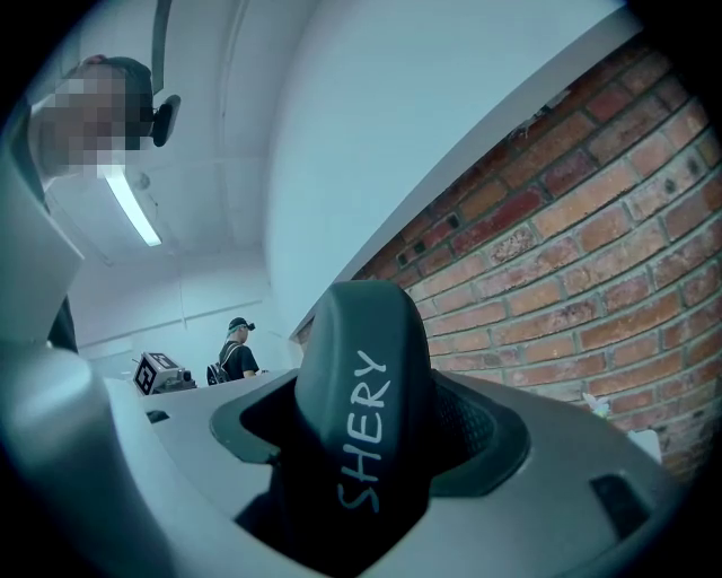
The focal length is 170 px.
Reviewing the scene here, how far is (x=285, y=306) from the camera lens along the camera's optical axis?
5.522 ft

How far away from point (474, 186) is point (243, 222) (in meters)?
2.760

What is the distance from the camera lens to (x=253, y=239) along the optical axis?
2514 millimetres

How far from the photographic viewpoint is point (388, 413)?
0.064m

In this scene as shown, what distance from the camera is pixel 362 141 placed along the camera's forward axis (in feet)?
1.174

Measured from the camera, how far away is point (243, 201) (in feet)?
5.819

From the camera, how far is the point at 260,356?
2172mm

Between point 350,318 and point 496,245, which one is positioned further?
point 496,245

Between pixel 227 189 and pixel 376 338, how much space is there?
2431mm

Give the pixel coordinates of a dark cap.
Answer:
(237, 323)

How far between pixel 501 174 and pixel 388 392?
1.442ft

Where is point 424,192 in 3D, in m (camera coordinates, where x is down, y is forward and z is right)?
(-0.202, 0.311, 0.133)

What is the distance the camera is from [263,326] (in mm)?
2349

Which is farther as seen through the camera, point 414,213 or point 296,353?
point 296,353

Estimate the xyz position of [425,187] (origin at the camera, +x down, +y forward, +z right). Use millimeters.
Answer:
(-203, 296, 130)

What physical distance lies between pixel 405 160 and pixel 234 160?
200.3cm

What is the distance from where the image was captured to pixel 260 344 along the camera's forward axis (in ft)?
7.328

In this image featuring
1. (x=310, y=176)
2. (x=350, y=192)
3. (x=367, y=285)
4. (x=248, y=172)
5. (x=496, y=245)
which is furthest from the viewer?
(x=248, y=172)
